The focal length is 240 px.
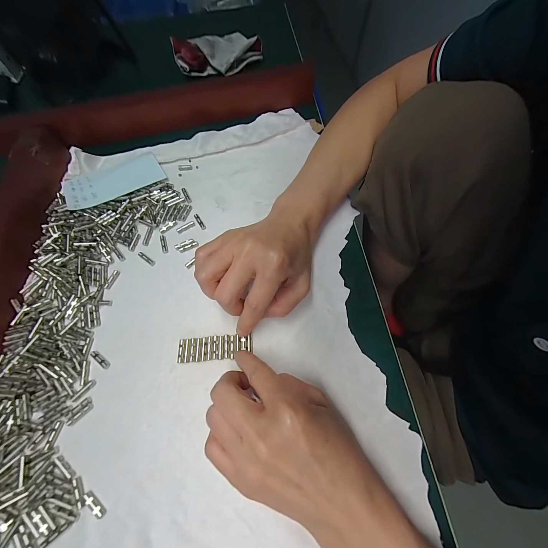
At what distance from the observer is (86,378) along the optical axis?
210mm

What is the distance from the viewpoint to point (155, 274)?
24.6cm

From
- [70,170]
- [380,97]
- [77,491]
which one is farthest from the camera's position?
[70,170]

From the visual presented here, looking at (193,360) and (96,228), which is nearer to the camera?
(193,360)

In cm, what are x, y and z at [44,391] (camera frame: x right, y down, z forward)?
(-19.2, 9.8, 20.4)

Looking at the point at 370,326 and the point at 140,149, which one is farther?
the point at 140,149

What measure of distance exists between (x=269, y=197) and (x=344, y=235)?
0.095 meters

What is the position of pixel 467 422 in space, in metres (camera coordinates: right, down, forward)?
(0.255, 0.195, 0.322)

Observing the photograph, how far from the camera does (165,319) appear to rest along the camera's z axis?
229 mm

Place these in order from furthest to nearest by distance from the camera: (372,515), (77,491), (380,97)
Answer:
(380,97), (77,491), (372,515)

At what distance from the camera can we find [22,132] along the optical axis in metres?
0.270

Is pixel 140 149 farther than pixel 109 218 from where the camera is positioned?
Yes

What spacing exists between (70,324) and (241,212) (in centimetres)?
19.6

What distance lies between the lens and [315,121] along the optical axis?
1.051ft

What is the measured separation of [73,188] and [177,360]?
0.755 feet

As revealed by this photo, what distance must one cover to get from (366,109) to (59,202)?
34.9 cm

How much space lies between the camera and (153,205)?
10.69 inches

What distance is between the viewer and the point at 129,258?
0.253 m

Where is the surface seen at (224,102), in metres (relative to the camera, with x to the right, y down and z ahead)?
(-0.062, -0.217, 0.309)

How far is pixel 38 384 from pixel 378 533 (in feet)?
0.881

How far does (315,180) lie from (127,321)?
22.4cm

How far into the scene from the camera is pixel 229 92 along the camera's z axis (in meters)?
0.297

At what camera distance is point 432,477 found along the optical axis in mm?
174
